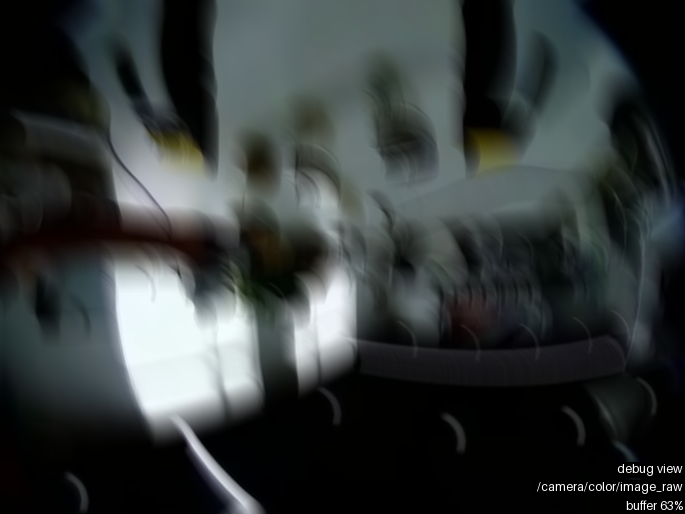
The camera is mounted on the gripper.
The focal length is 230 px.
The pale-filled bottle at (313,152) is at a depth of 19.0cm.
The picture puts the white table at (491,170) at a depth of 31.5cm.
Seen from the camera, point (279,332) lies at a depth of 299.0cm.
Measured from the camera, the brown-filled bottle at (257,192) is 25.2cm away.
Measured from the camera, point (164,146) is 7.4cm away.
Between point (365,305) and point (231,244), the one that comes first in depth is point (231,244).
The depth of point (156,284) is 176.2cm.
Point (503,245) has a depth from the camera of 331.2cm.
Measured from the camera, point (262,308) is 101.7cm away.
